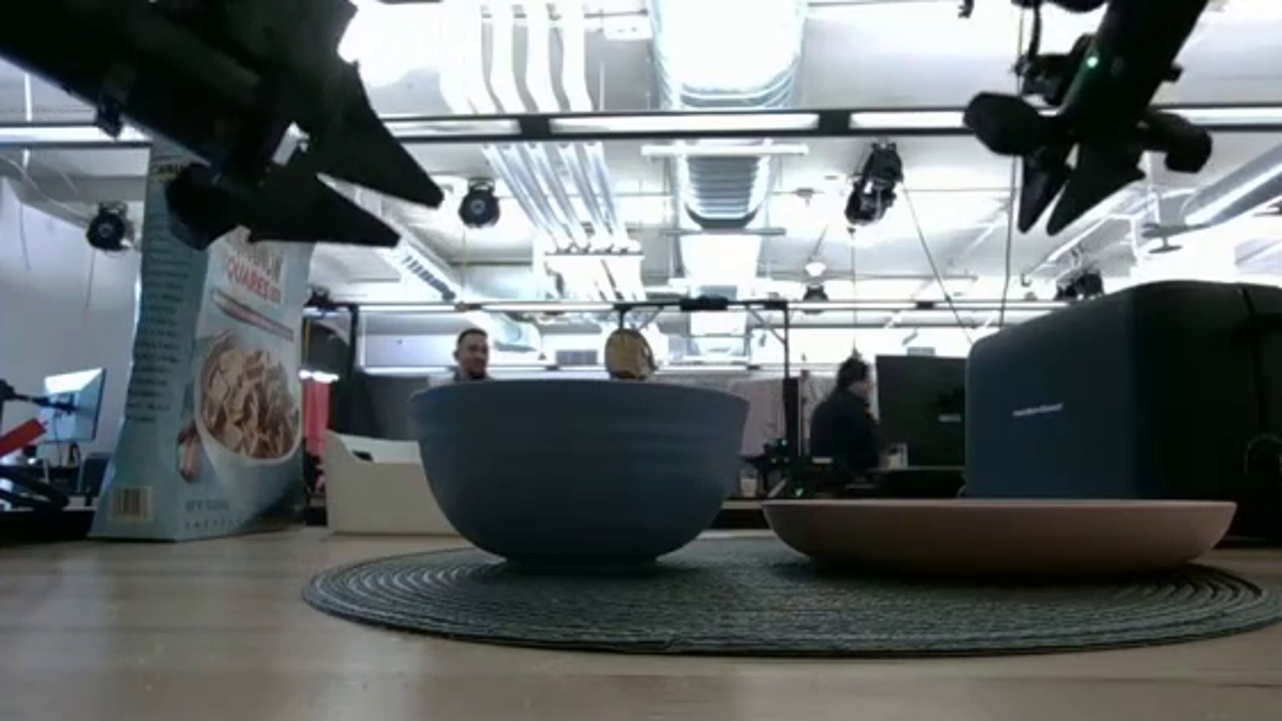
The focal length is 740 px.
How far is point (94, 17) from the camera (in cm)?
31.5
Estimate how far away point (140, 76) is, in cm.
32.8
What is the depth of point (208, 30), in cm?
35.9
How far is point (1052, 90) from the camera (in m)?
0.567
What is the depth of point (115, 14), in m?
0.319
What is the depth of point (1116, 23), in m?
0.508
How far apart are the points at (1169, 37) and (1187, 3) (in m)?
0.021
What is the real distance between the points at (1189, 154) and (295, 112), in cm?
60.1
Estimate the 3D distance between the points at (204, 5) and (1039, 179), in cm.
55.8
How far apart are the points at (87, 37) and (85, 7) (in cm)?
1.2
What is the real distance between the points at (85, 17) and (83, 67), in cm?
2.0
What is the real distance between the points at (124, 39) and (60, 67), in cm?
2.9
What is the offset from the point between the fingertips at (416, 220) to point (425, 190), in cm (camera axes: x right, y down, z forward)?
1.5, -0.8, -2.9
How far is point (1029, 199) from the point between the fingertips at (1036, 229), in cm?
3.8
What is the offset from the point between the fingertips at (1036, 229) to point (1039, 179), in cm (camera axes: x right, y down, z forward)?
-1.8, -2.9, -4.1
